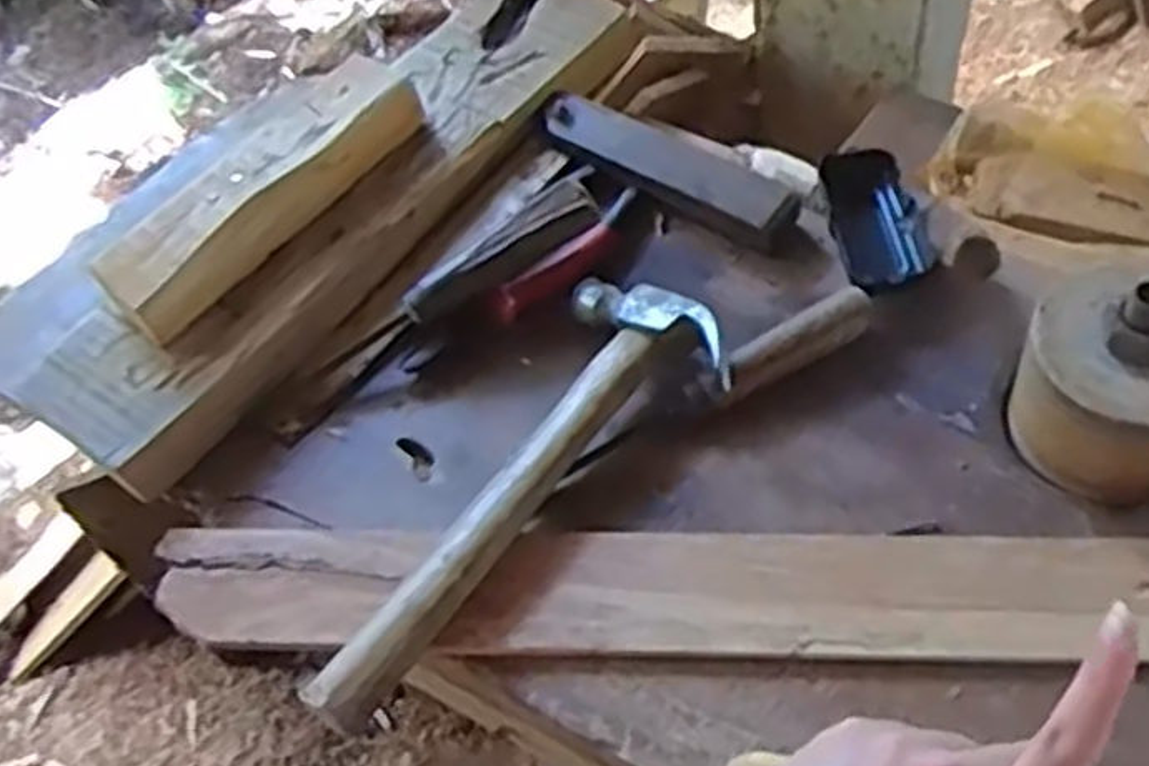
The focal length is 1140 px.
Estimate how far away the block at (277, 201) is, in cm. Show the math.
Edge pixels: (116, 304), (393, 67)
True span: about 22.0 cm
Span in pixels = sqrt((393 - 116)^2 + (304 - 67)^2) = 365 px
Distance = focal length * true span / span in pixels = 1140 * 22.0 / 365 = 68.7 cm
